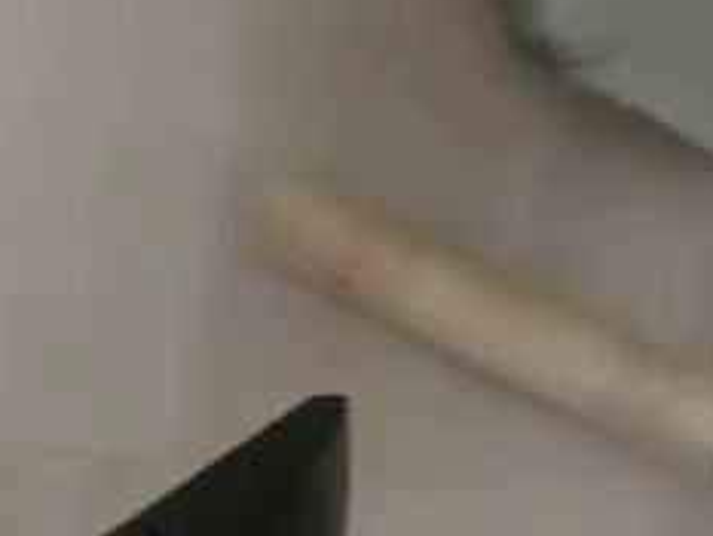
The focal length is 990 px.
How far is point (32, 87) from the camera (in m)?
0.165
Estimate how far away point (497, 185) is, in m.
0.184
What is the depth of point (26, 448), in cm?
16.4
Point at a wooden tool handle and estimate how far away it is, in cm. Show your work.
Pixel: (512, 332)
Edges: (473, 367), (516, 278)
Size in pixels = sqrt((516 - 473)**2 + (367 - 278)**2) = 99 px
Actual size ~ 1.8 cm
Depth = focal length * actual size / size in pixels = 990 * 1.8 / 99 = 18.0 cm
